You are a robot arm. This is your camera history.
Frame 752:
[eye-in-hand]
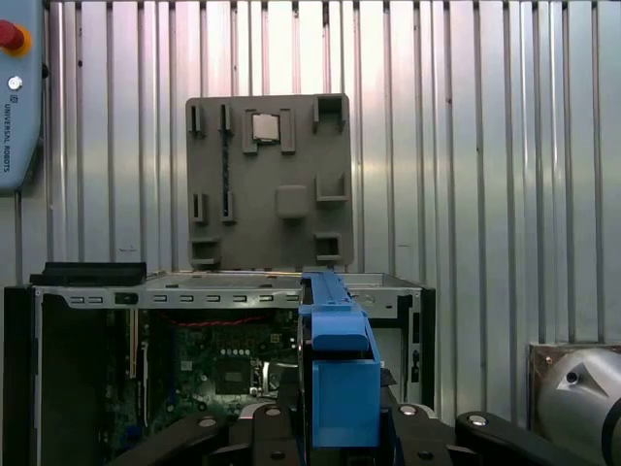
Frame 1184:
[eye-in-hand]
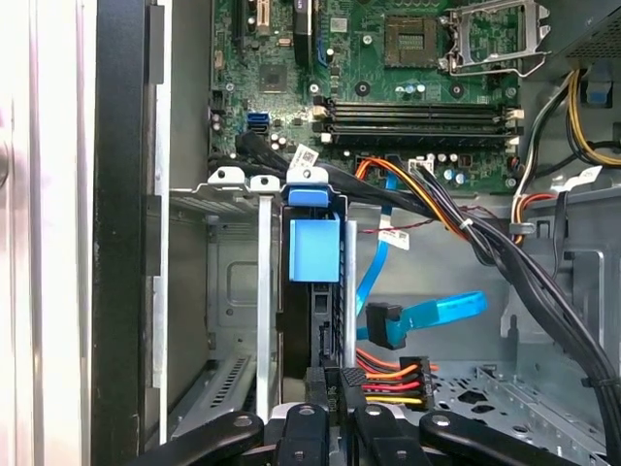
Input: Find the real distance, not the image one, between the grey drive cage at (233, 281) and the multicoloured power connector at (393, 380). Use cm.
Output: ~17.6 centimetres
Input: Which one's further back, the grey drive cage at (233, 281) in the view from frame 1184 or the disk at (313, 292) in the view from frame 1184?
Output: the grey drive cage
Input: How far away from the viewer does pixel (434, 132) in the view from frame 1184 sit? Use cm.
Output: ~29.7 centimetres
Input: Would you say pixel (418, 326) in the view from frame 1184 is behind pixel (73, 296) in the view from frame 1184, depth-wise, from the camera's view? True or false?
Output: false
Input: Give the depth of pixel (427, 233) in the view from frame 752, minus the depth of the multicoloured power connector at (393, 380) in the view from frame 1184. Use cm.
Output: 32.8 centimetres
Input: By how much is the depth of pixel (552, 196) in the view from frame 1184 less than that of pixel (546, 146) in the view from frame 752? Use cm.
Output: 23.5 centimetres
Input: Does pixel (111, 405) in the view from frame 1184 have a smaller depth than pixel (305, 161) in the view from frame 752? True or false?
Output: true
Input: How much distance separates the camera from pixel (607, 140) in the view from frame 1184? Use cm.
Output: ~31.4 centimetres
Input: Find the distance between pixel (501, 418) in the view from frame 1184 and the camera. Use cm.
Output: ~23.7 centimetres
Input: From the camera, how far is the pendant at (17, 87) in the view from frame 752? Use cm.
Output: ~45.0 centimetres
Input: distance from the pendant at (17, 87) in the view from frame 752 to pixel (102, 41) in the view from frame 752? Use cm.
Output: ~11.8 centimetres
